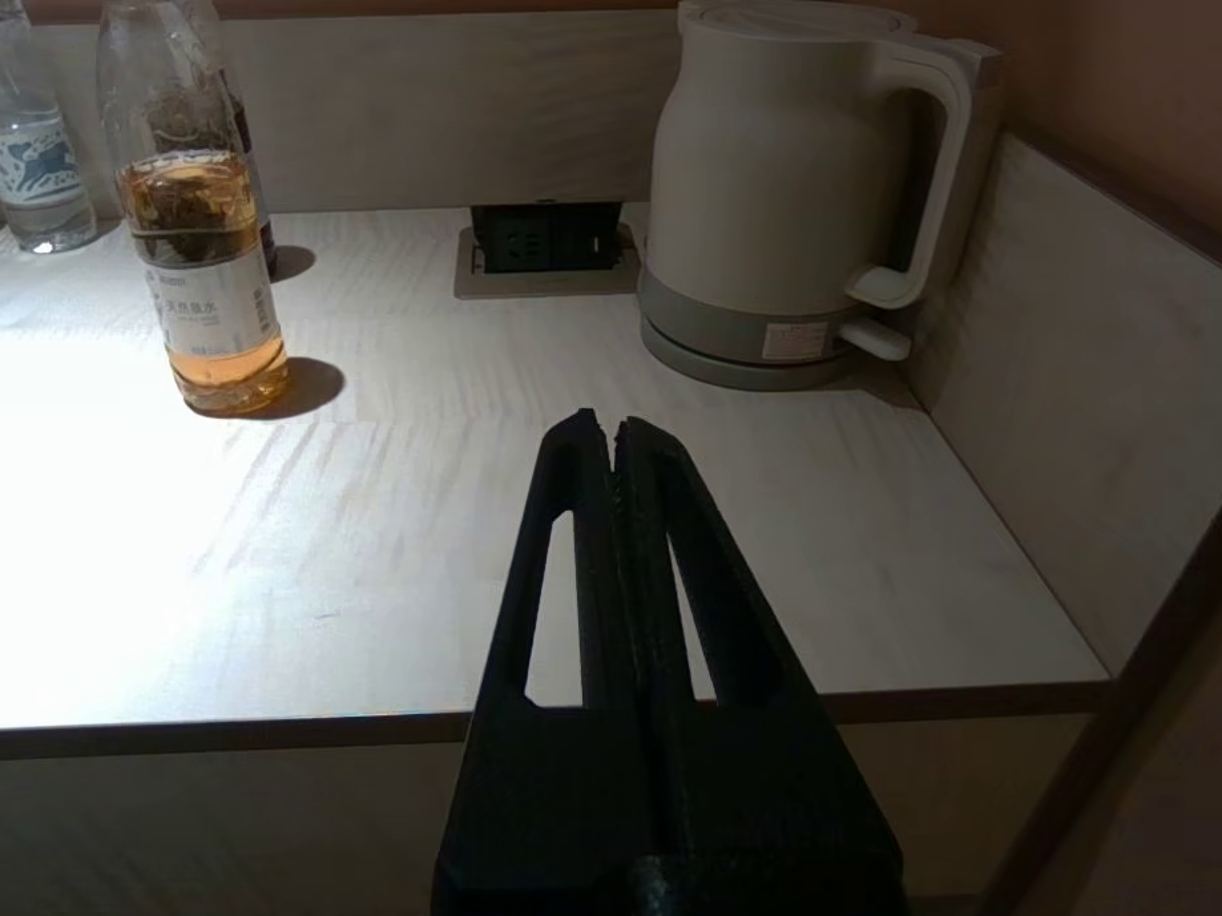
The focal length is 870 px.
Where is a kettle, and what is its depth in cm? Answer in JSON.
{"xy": [767, 294], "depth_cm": 46.3}
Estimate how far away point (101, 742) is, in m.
0.323
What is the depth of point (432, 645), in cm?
35.1
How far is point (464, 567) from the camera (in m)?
0.388
